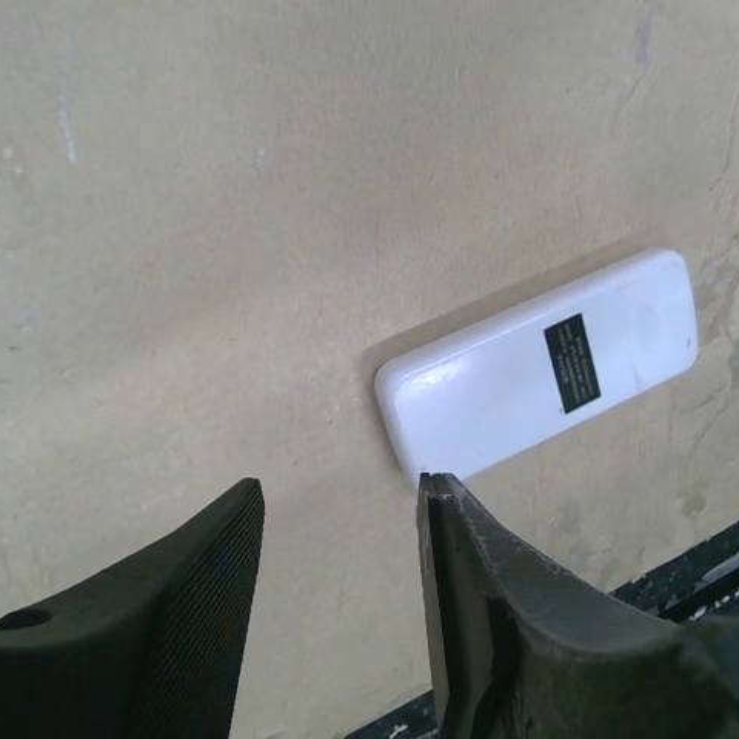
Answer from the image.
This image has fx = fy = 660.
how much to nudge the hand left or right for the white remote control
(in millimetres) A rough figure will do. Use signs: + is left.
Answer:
-70
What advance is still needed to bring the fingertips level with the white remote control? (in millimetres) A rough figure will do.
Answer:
89
